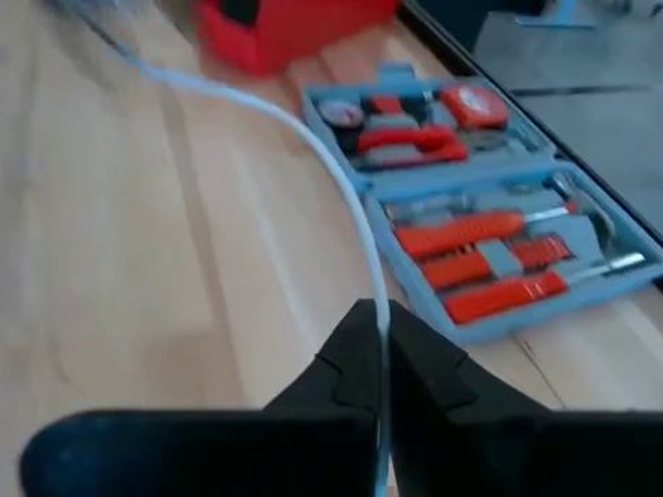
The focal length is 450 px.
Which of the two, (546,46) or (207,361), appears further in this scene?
(546,46)

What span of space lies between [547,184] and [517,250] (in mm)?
96

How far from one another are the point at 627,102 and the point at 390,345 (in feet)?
9.148

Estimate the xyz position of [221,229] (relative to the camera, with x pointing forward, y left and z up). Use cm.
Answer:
(29.2, 7.1, 1.2)

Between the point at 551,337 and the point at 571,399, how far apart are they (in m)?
0.040

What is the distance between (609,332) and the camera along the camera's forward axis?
0.291 m

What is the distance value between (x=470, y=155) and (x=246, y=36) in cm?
20.9

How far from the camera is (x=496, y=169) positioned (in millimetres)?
345

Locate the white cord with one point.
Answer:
(352, 207)

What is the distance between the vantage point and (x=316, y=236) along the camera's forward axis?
11.84 inches

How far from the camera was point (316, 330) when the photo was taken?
25.5 centimetres

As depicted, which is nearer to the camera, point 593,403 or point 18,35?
point 593,403

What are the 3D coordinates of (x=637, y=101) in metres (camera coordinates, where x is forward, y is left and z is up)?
(2.321, -1.603, 0.771)

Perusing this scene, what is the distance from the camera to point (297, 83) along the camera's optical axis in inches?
16.60

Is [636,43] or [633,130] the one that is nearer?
[633,130]

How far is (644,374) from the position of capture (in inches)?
10.75

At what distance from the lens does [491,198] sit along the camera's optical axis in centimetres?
33.1

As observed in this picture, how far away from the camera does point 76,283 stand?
24.9 centimetres
